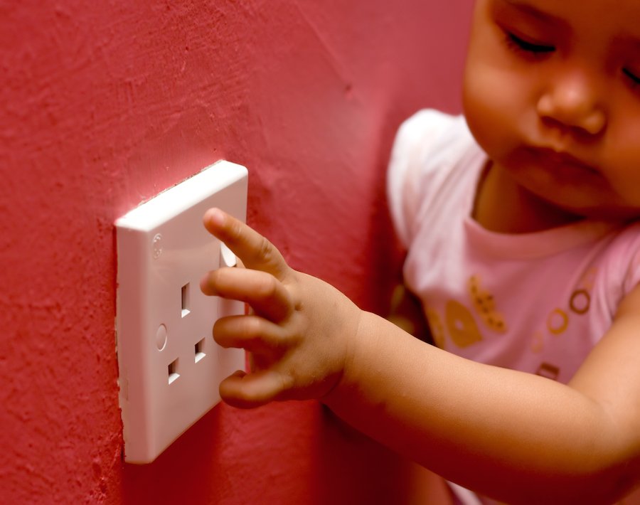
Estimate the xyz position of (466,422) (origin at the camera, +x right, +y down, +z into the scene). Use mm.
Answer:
(81, 94, 435)

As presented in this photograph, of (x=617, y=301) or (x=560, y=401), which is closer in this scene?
(x=560, y=401)

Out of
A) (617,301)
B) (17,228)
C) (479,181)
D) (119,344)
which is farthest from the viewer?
(479,181)

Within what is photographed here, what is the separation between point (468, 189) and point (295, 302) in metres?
0.38

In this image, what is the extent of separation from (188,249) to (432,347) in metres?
0.15

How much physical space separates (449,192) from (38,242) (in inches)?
19.3

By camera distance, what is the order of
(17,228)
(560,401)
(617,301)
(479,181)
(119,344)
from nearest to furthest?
(17,228) < (119,344) < (560,401) < (617,301) < (479,181)

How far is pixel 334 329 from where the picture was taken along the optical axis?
1.32 ft

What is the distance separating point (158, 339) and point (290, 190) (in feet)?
0.61

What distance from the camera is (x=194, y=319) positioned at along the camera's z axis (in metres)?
0.42

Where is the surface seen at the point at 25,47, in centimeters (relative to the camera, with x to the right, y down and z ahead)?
(-11, -8, 29)

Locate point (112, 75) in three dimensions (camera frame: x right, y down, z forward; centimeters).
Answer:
(-9, -8, 34)

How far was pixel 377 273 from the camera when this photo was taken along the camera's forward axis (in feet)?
2.38

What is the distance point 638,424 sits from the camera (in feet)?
1.55

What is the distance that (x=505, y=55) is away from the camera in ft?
1.82

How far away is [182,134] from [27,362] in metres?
0.14

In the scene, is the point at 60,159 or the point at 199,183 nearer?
the point at 60,159

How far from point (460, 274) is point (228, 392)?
0.38m

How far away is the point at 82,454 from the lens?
0.36m

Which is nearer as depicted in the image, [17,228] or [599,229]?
[17,228]

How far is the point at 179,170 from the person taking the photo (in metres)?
0.41

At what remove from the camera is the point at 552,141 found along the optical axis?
53 cm

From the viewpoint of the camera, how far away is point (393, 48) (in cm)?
69
